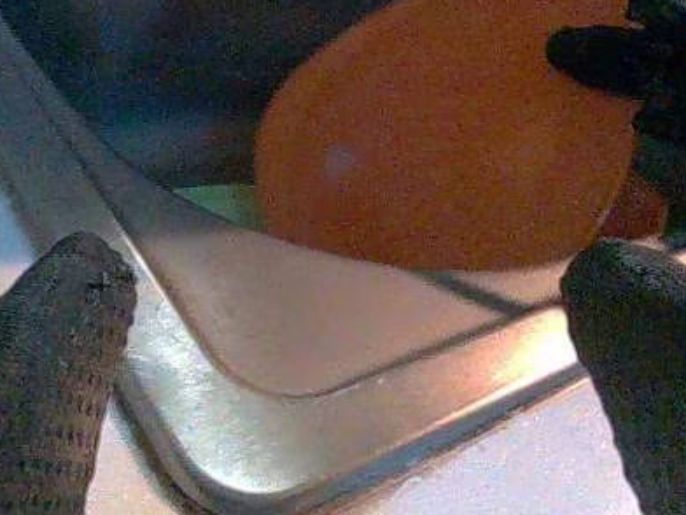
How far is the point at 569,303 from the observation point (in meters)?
0.104

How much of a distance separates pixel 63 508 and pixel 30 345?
1.8 centimetres

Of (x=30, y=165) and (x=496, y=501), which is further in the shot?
(x=30, y=165)

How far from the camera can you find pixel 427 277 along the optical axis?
0.215 m

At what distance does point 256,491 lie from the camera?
0.460ft

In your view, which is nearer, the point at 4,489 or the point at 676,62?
the point at 4,489

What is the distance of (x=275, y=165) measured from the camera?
0.339 meters

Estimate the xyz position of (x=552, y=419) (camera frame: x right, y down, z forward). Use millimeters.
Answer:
(52, 41, 186)

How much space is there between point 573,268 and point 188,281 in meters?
0.111

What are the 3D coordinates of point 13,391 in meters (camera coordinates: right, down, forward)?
(-0.030, 0.012, 0.063)

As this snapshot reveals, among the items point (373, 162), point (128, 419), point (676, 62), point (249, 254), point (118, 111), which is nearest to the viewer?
point (128, 419)

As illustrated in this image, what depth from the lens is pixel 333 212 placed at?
32.8 cm

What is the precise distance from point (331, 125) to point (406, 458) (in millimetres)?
217

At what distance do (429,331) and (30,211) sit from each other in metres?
0.115

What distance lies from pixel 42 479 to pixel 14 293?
2.1cm

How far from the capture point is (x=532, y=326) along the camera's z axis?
0.673 ft

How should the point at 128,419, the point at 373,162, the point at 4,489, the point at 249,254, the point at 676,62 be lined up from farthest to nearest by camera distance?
the point at 373,162 → the point at 676,62 → the point at 249,254 → the point at 128,419 → the point at 4,489

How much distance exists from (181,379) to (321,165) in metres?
0.198

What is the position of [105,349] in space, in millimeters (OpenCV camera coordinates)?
(-30, 12, 87)

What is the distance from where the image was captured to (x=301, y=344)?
17.9cm

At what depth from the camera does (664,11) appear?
27.6 cm

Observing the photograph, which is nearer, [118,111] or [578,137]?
[578,137]

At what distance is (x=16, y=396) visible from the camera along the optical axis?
6.3cm
